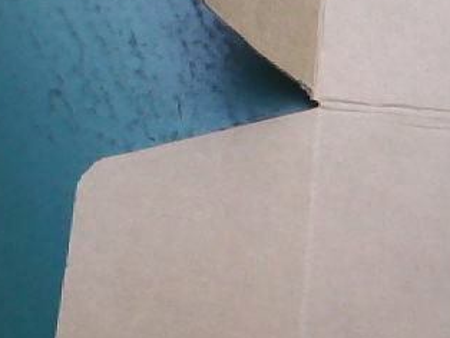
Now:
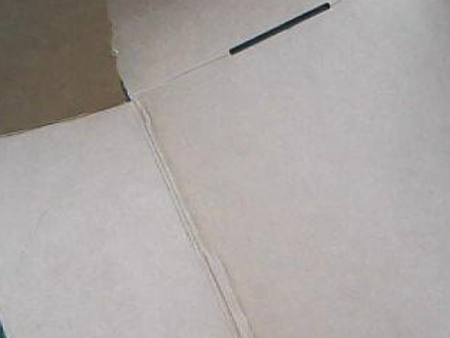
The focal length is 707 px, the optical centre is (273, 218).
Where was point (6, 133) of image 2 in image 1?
out of view
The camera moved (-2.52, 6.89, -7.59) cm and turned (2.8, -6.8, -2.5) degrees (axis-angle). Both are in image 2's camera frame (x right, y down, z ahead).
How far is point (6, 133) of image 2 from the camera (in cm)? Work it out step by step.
Match in image 1: out of view, so can't triangulate
Depth ≈ 35.8 cm
